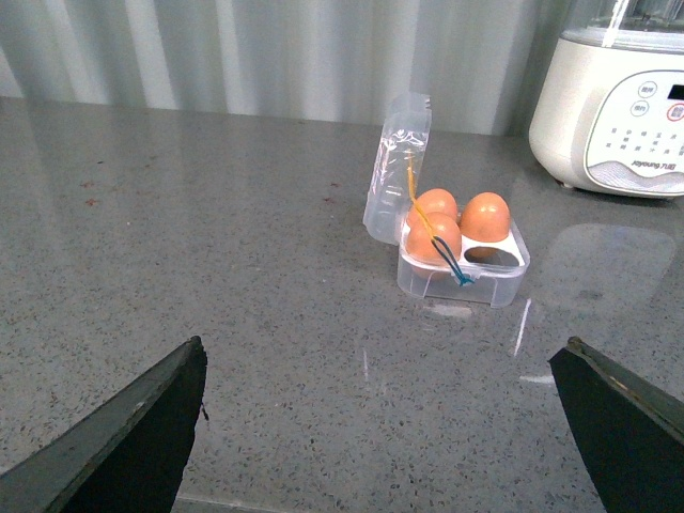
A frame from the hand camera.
point (282, 151) vs point (436, 459) nearer: Point (436, 459)
spatial distance point (278, 422) to point (282, 151): 464 millimeters
farther from camera (point (398, 18) vs point (667, 262)): Point (398, 18)
range to point (410, 87): 729 millimeters
point (278, 422) camera depth: 236 millimeters
Euclidean point (76, 34)–point (410, 87): 582 millimeters
